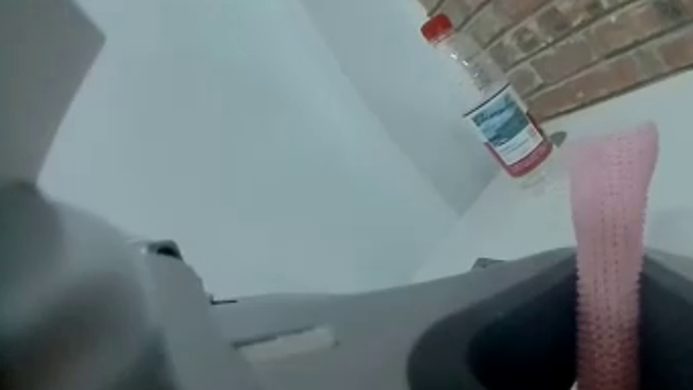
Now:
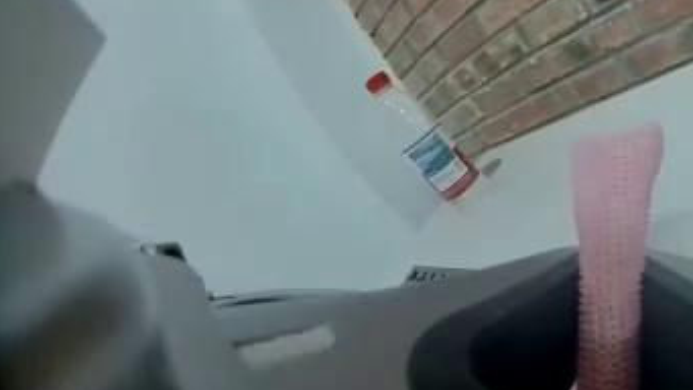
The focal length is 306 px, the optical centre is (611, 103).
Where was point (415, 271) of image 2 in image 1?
[478, 261]
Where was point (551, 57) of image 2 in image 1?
[637, 15]
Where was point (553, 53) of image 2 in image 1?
[640, 10]
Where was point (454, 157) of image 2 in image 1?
[527, 123]
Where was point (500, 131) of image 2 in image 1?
[562, 100]
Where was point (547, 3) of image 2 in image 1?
out of view
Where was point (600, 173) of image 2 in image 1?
moved
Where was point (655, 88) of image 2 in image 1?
out of view
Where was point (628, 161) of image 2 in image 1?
moved
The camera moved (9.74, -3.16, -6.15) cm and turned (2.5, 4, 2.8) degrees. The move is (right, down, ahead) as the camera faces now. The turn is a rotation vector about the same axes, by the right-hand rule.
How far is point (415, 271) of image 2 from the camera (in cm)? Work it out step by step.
Match in image 1: (478, 261)
Lens distortion: too large to triangulate
Estimated depth: about 27.8 cm
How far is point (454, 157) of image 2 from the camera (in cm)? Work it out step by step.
Match in image 1: (527, 123)
Lens distortion: too large to triangulate
Estimated depth: about 38.1 cm
